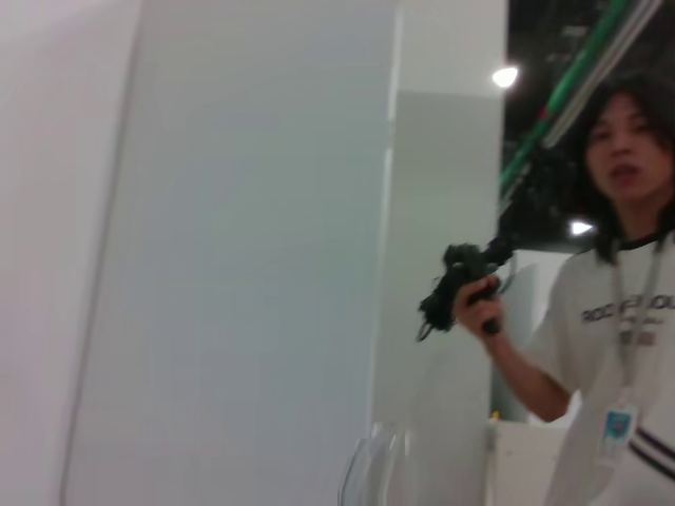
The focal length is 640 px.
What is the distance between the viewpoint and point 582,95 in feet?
12.859

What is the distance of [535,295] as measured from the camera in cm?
273.6

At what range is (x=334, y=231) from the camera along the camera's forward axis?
0.901 m

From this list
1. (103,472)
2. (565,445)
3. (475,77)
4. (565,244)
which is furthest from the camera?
(565,244)

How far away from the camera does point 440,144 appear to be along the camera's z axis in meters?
1.984

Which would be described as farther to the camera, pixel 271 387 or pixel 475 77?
pixel 475 77

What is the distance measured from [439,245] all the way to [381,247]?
3.468 ft

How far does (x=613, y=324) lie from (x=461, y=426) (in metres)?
0.842

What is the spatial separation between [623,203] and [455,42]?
44.01 inches

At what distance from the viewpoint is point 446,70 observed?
2030mm

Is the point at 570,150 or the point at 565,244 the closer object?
the point at 570,150

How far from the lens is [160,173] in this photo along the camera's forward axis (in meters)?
0.905

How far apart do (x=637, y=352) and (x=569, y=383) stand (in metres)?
0.168

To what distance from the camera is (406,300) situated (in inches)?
74.59

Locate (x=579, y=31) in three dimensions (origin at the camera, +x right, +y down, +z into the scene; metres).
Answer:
(1.731, -1.569, 4.507)

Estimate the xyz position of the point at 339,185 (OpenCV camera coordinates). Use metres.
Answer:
(0.013, -0.102, 0.914)

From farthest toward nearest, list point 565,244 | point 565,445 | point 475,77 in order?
point 565,244
point 475,77
point 565,445

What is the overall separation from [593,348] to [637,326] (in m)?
0.085

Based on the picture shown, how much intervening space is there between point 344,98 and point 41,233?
1.478 feet

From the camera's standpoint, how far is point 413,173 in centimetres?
196.9

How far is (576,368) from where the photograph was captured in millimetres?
1137

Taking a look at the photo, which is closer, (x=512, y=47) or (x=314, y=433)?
(x=314, y=433)

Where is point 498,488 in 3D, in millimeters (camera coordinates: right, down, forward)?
(457, 633, 1763)
